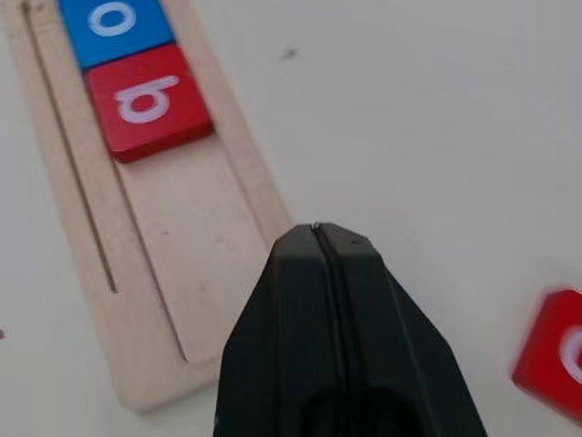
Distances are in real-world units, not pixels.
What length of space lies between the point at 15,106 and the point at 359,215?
115 mm

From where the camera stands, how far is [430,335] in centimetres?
7.1

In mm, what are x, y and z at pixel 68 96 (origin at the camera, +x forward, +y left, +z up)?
(149, 70, 38)

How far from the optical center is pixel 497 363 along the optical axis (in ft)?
0.491

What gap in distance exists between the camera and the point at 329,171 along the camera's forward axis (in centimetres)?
15.9

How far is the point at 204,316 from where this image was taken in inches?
5.51

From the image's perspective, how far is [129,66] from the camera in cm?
14.8

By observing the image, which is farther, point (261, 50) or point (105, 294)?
point (261, 50)

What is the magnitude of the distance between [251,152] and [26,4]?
0.297 ft

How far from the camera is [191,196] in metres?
0.149

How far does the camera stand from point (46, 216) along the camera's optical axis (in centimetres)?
14.4

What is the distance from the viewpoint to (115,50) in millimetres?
149

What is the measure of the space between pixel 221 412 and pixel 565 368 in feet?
0.382

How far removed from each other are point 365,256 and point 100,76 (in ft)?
0.357

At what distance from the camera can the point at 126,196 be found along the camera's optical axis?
0.145m

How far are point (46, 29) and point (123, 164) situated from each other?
0.176 ft

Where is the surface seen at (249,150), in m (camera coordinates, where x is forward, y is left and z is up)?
(0.154, 0.013, 0.021)

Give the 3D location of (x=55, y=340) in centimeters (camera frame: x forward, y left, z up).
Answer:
(13.6, 6.6, -3.4)

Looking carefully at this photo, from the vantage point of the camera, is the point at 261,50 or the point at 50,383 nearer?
the point at 50,383
